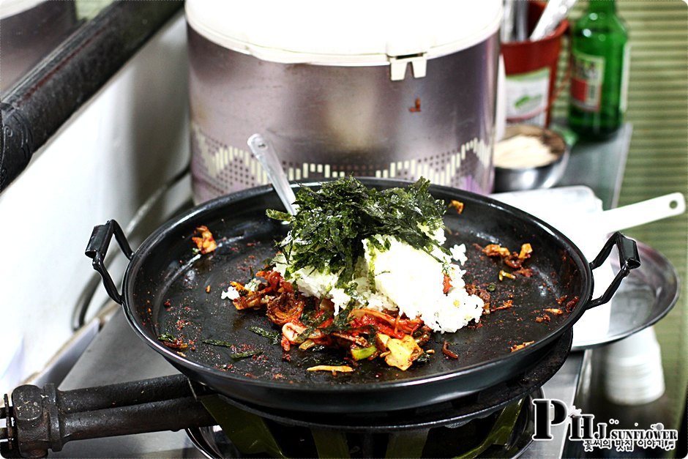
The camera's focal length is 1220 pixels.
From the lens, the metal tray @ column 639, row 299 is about 1212 mm away.
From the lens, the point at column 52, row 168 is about 1130 mm away.
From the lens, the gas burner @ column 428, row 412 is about 873 mm away.
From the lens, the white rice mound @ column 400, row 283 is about 907 mm away.
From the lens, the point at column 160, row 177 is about 1430 mm away.
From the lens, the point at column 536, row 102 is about 1513 mm away.
